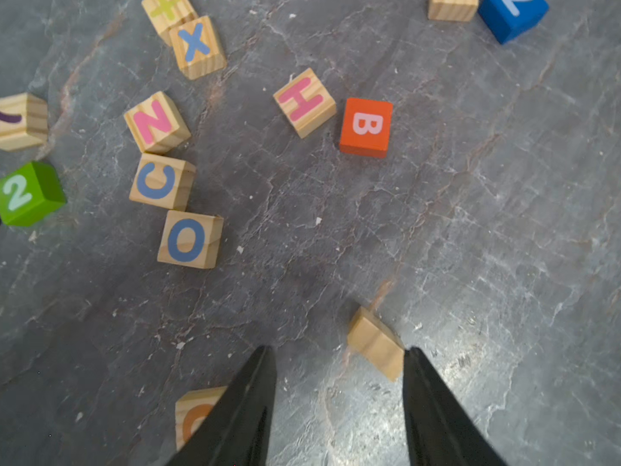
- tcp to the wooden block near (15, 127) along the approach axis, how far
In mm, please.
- 131 mm
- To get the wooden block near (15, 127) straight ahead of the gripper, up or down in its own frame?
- Up
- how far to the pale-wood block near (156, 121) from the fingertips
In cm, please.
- 17.9 cm
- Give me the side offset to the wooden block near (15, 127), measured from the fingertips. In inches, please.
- Left by 8.4 in
